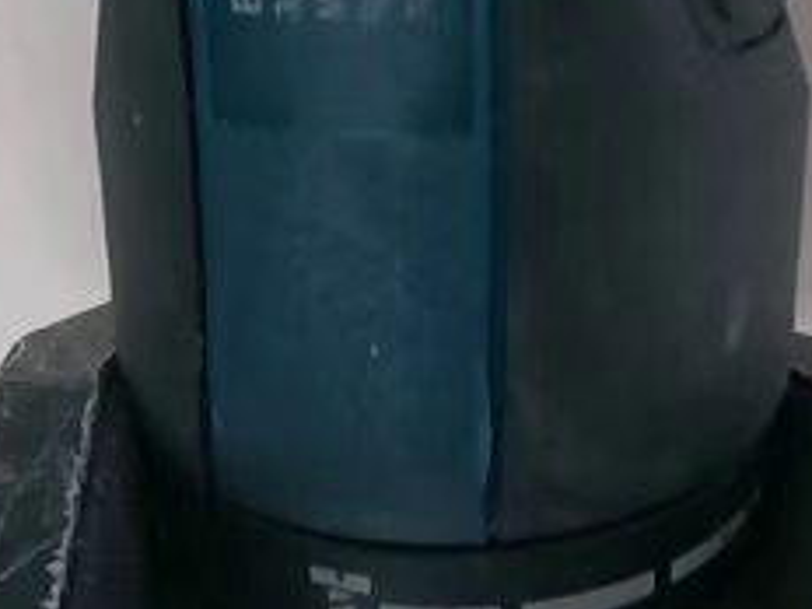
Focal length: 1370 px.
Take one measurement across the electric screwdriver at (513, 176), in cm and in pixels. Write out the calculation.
Actual size ≈ 3.6 cm
Opposite edges: (103, 176), (799, 176)
Apparent size = 799 − 103 = 696 px
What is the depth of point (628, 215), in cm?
6.4
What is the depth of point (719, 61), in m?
0.065
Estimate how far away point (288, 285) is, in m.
0.066
